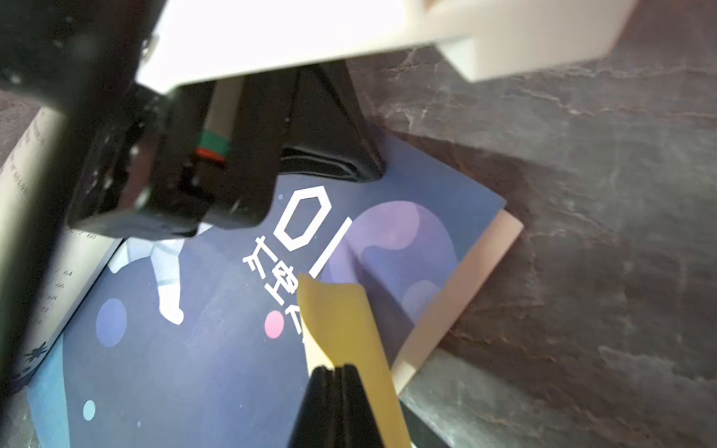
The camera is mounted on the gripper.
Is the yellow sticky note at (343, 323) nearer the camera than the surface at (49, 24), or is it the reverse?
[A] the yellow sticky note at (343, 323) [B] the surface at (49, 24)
[B] the surface at (49, 24)
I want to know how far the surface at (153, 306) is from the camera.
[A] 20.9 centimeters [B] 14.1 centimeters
[A] 20.9 centimeters
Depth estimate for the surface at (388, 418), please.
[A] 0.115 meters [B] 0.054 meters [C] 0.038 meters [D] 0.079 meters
[A] 0.115 meters
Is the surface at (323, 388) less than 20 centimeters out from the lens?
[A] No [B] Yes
[B] Yes
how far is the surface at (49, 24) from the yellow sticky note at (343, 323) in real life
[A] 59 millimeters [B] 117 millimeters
[B] 117 millimeters
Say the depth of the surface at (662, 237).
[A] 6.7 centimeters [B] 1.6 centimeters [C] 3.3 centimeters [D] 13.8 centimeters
[D] 13.8 centimeters
